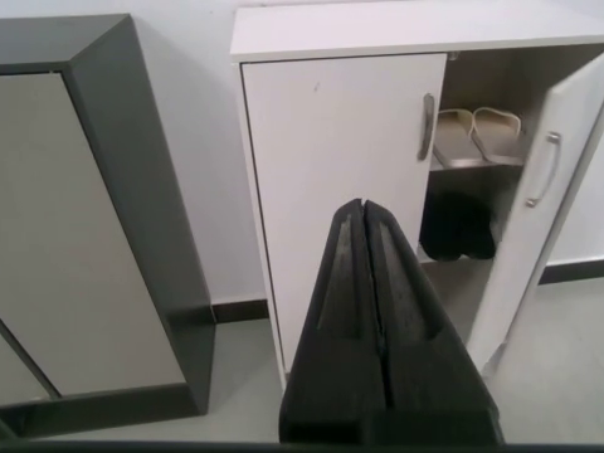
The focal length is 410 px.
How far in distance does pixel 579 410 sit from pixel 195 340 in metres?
0.90

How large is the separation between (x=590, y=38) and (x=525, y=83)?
219mm

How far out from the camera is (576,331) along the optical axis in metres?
1.03

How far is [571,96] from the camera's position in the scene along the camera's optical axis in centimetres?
47.7

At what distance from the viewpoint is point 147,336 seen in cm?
75.1

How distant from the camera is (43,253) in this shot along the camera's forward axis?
62.1 cm

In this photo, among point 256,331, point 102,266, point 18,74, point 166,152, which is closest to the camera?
point 18,74

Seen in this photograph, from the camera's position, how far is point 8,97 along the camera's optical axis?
488mm

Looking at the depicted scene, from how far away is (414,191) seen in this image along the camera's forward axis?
61.2cm

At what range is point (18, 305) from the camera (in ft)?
2.22

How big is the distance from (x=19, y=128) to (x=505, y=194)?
31.88 inches

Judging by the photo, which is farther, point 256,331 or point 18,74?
point 256,331

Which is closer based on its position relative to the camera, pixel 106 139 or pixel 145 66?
pixel 106 139

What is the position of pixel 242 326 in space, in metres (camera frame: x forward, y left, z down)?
(1.115, 0.158, 0.271)

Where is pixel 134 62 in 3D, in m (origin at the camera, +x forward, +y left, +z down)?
(0.688, 0.272, -0.268)

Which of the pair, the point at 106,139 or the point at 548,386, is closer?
the point at 106,139

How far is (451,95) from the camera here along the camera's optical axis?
0.79 m

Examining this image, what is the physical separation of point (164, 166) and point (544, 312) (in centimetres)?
102.9

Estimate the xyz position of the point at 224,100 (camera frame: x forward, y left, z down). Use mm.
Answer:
(790, 145, -240)

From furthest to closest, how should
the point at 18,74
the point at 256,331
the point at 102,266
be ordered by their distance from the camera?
1. the point at 256,331
2. the point at 102,266
3. the point at 18,74

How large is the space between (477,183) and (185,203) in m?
0.65

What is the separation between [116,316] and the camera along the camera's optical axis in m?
0.71

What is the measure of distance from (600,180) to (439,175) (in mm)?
480
